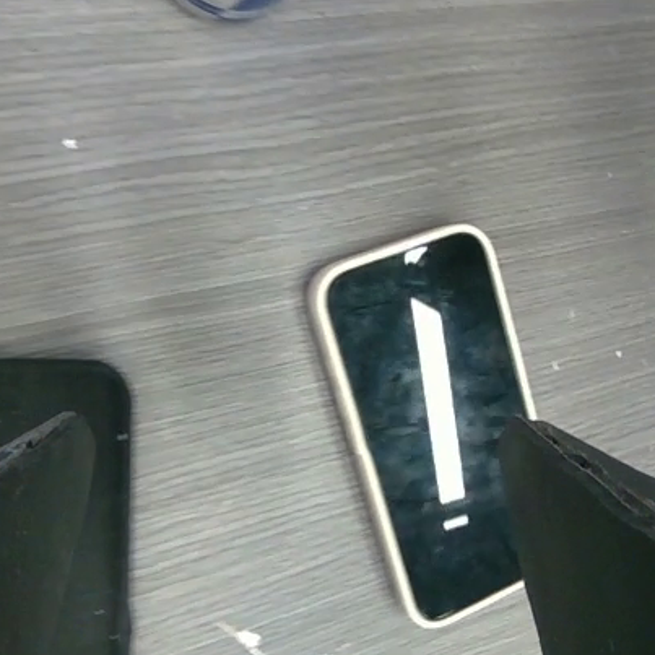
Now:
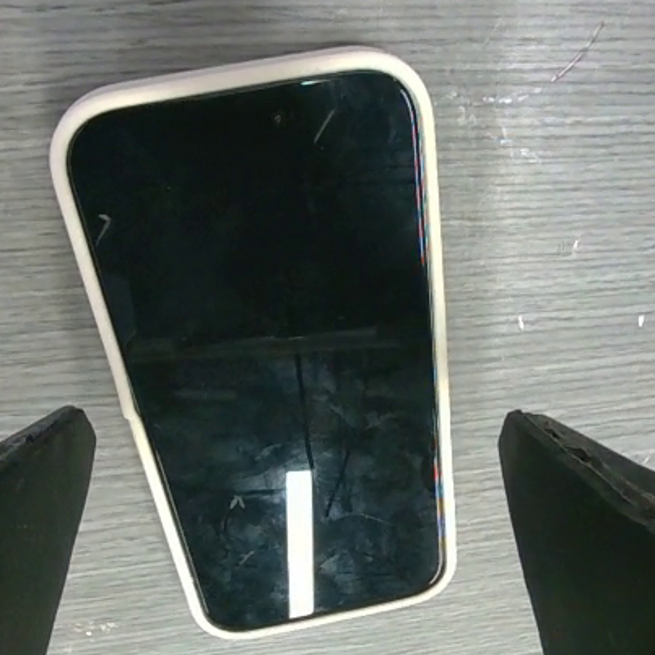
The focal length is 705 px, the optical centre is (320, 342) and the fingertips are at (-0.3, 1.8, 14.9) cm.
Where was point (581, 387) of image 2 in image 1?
[599, 402]
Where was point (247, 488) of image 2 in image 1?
[430, 496]
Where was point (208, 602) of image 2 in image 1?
[418, 596]
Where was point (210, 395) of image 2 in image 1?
[403, 431]
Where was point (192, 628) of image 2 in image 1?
[399, 639]
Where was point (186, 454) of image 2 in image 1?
[394, 476]
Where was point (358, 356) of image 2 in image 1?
[480, 391]
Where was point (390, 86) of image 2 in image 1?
[472, 239]
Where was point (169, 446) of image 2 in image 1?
[386, 472]
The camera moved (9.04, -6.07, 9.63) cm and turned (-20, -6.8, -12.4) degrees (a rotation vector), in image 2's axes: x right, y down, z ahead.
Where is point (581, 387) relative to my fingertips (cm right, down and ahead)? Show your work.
In image 1: (599, 402)
Lens distortion: small
Without the rotation = (599, 402) rotated by (20, 6.8, 12.4) degrees = (713, 223)
Disparity in y = 223 - 387 = -164 px
Pixels from centre = 223 - 342 = -119 px
Depth = (focal length * move down - pixels from centre * move ahead) / disparity = (705 * (-6.07) - (-119) * 9.63) / (-164) = (-4279.35 - (-1145.97)) / (-164) = -3133.38 / (-164) = 19.1 cm
Right of the camera = (x - centre x) * depth / focal length = (581 - 320) * 19.1 / 705 = 7.1 cm
Down from the camera = (y - centre y) * depth / focal length = (387 - 342) * 19.1 / 705 = 1.2 cm
Offset = (right, down, depth) - fingertips = (7.1, 1.2, 19.1) - (-0.3, 1.8, 14.9) = (7.4, -0.6, 4.2) cm
Between the fingers? no
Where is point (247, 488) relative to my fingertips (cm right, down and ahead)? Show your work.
In image 1: (430, 496)
Lens distortion: small
Without the rotation = (430, 496) rotated by (20, 6.8, 12.4) degrees = (505, 279)
Disparity in x = 505 - 247 = 258 px
Pixels from centre = 505 - 320 = 185 px
Depth = (focal length * move right - pixels from centre * move ahead) / disparity = (705 * 9.04 - 185 * 9.63) / 258 = (6373.2 - 1781.55) / 258 = 4591.65 / 258 = 17.8 cm
Right of the camera = (x - centre x) * depth / focal length = (247 - 320) * 17.8 / 705 = -1.8 cm
Down from the camera = (y - centre y) * depth / focal length = (488 - 342) * 17.8 / 705 = 3.7 cm
Offset = (right, down, depth) - fingertips = (-1.8, 3.7, 17.8) - (-0.3, 1.8, 14.9) = (-1.5, 1.9, 2.9) cm
Between the fingers? no
